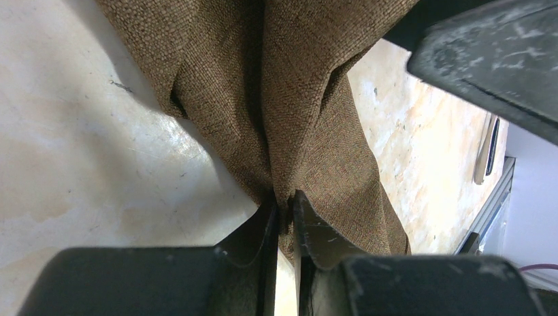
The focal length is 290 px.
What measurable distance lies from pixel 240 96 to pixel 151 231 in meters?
0.064

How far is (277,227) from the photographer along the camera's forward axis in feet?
0.416

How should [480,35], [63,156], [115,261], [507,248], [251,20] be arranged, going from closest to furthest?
[115,261], [480,35], [63,156], [251,20], [507,248]

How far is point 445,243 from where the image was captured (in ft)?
1.248

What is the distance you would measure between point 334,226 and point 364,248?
1.9 cm

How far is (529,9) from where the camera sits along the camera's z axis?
0.220 ft

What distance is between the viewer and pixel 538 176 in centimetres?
55.1

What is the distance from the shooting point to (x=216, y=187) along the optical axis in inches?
5.23

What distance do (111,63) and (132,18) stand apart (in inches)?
0.65

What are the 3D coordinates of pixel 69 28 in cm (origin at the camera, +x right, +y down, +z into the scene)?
(-6.2, -3.8, 8.8)

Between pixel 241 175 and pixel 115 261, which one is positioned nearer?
pixel 115 261

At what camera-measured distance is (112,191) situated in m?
0.105

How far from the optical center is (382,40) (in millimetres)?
193

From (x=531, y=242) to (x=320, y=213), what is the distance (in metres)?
0.752

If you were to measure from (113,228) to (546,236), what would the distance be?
0.792m

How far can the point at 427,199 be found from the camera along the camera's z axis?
0.306m

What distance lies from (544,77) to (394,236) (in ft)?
0.601

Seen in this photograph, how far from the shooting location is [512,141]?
55.5 cm

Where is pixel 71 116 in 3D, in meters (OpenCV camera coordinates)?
(-0.065, -0.013, 0.093)

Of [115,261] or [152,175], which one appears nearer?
[115,261]

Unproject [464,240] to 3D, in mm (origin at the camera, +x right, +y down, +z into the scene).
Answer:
(286, 127, 441)

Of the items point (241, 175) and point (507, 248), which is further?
point (507, 248)

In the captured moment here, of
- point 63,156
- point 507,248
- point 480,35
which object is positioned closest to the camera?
point 480,35
